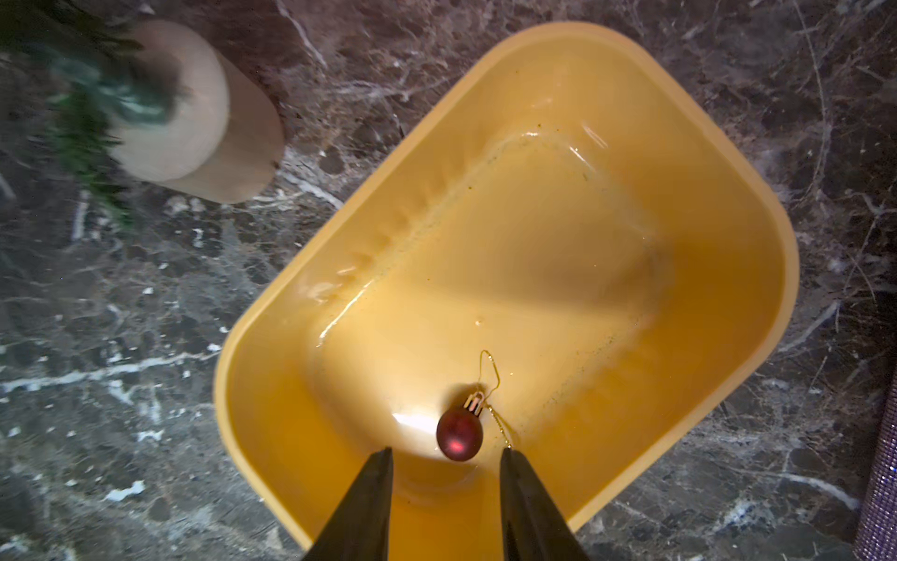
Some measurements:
Could you tell me the width of the red ball at (459,429)? (in millimeters) 27 mm
